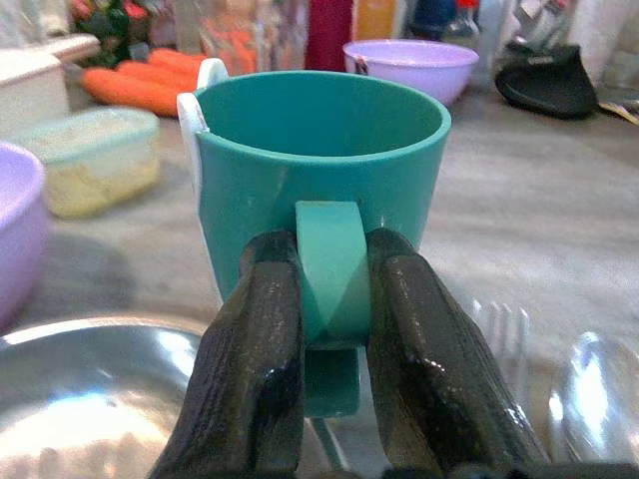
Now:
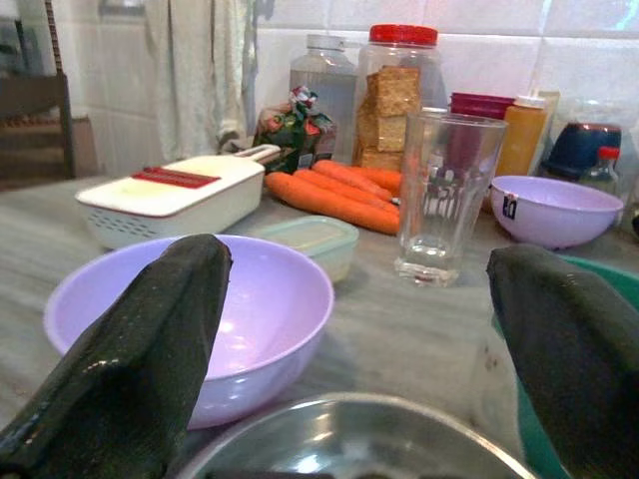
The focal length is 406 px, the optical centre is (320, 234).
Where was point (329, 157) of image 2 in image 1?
[173, 46]
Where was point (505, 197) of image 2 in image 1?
[356, 63]
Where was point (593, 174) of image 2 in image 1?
[453, 28]
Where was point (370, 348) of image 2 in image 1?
[165, 257]
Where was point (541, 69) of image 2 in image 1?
out of view
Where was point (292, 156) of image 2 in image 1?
[121, 49]
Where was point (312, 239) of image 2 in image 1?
[92, 137]
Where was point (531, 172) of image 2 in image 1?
[395, 35]
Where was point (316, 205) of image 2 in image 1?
[142, 102]
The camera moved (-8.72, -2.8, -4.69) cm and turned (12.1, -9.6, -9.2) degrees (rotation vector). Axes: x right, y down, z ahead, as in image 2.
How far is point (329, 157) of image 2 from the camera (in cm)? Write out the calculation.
Same point in image 1: (173, 46)
Lens distortion: small
Corrected for the turn = (173, 46) rotated by (-12.1, 9.6, 9.2) degrees = (275, 134)
Shift in x = 275 - 329 = -54 px
Pixels from centre = 275 - 320 = -45 px
Depth = (focal length × move right - pixels from centre × move ahead) / shift = (406 × (-8.72) - (-45) × (-4.69)) / (-54) = (-3540.32 - 211.05) / (-54) = -3751.37 / (-54) = 69.5 cm
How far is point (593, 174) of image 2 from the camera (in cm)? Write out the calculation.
Same point in image 1: (453, 28)
Lens distortion: small
Corrected for the turn = (453, 28) rotated by (-12.1, 9.6, 9.2) degrees = (545, 144)
Shift in x = 545 - 593 = -48 px
Pixels from centre = 545 - 320 = 225 px
Depth = (focal length × move right - pixels from centre × move ahead) / shift = (406 × (-8.72) - 225 × (-4.69)) / (-48) = (-3540.32 - (-1055.25)) / (-48) = -2485.07 / (-48) = 51.8 cm
